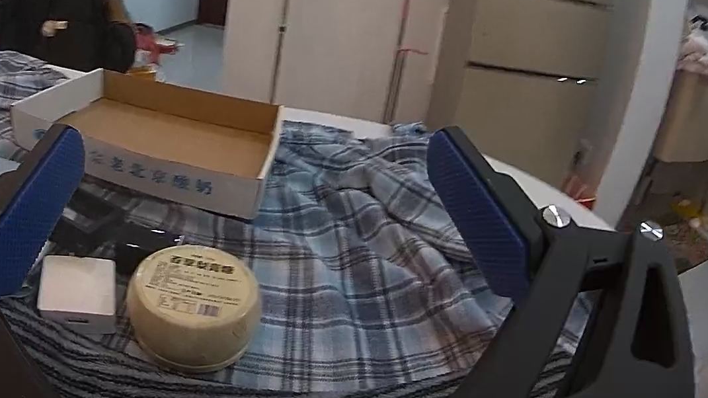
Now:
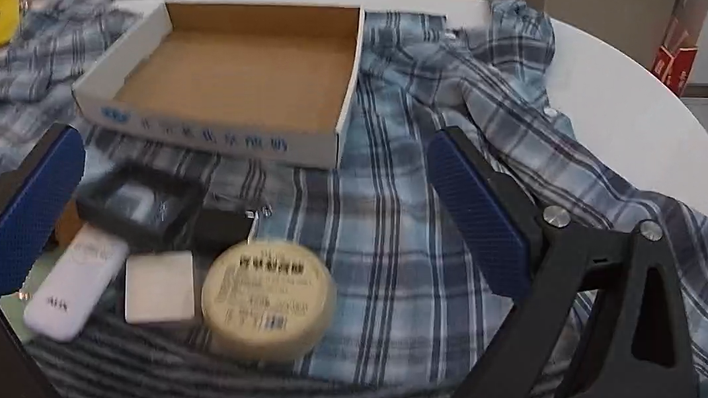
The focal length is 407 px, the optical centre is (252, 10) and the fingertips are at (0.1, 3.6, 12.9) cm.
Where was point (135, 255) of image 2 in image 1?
[54, 255]
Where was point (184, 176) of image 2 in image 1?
[108, 202]
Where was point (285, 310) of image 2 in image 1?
[217, 301]
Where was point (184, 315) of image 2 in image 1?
[102, 312]
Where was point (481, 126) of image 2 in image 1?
[384, 202]
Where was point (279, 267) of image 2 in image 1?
[209, 266]
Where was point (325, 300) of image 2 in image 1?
[256, 299]
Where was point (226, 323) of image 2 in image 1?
[158, 306]
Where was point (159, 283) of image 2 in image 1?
[78, 281]
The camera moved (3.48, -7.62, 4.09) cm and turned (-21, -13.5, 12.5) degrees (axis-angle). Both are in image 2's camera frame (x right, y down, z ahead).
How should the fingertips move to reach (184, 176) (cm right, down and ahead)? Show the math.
Same point in image 1: (108, 202)
Lens distortion: too large to triangulate
Depth by eye ≈ 28.7 cm
Right of the camera ≈ -5.2 cm
Down from the camera ≈ 12.6 cm
From the fingertips = (right, down, depth) − fingertips = (-5.2, 12.6, 28.7) − (0.1, 3.6, 12.9) = (-5.3, 9.0, 15.8) cm
Would the fingertips close on that exact spot? no
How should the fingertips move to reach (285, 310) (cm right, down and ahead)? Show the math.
Same point in image 1: (217, 301)
Lens distortion: too large to triangulate
Depth by eye ≈ 16.2 cm
Right of the camera ≈ 1.6 cm
Down from the camera ≈ 15.0 cm
From the fingertips = (right, down, depth) − fingertips = (1.6, 15.0, 16.2) − (0.1, 3.6, 12.9) = (1.5, 11.4, 3.3) cm
Would the fingertips close on that exact spot? no
